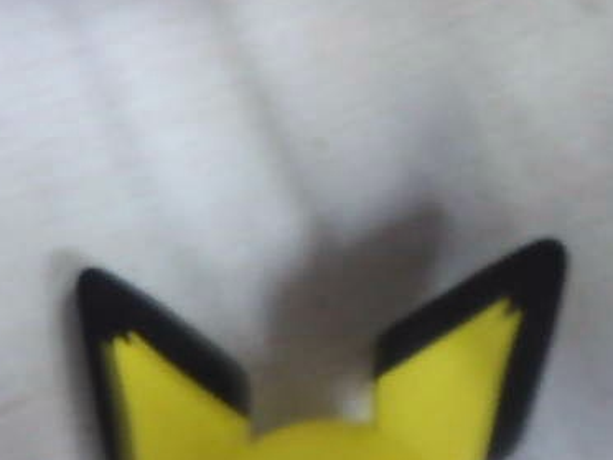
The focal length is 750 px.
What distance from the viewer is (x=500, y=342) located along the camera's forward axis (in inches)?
4.11

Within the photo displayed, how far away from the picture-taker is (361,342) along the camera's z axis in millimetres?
130

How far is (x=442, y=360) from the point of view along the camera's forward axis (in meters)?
0.104

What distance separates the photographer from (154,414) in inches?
4.13

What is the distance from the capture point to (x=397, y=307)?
13.1 centimetres

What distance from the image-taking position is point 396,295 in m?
0.131
